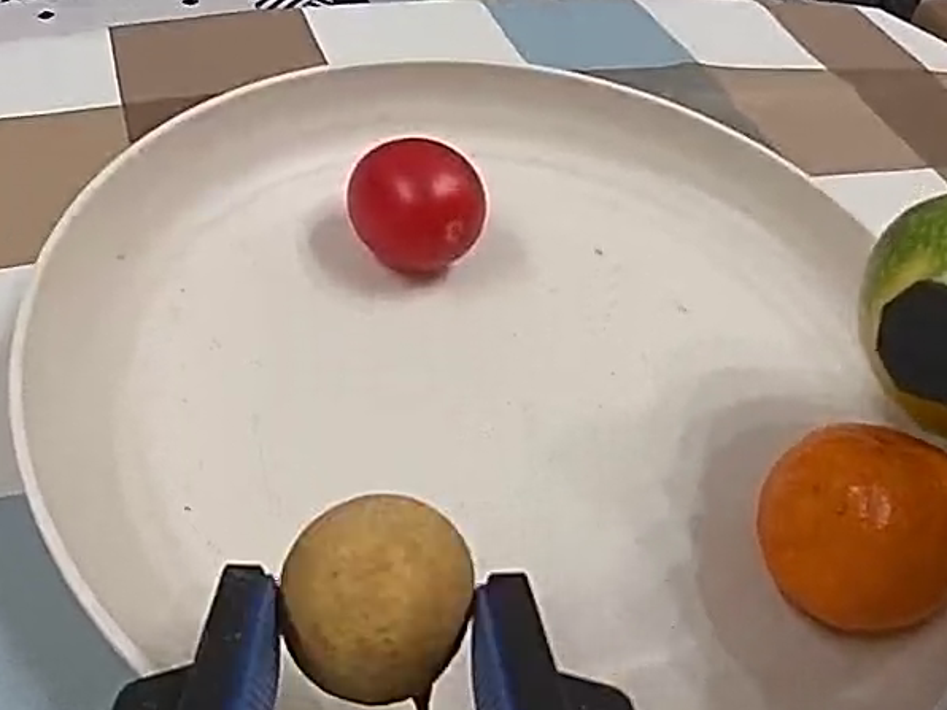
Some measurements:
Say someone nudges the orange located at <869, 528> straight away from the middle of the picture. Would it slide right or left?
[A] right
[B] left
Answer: A
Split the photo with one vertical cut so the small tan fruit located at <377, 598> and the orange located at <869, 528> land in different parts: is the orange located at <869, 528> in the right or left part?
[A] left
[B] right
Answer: B
